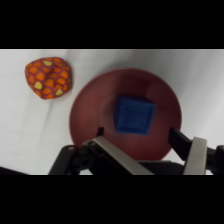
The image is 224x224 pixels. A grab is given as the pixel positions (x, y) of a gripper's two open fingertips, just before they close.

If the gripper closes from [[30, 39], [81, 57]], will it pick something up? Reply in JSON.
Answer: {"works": false, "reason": "misses"}

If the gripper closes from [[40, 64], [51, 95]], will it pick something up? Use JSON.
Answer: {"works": false, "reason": "too_narrow"}

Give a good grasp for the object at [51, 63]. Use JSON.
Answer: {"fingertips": [[49, 49], [53, 104]]}

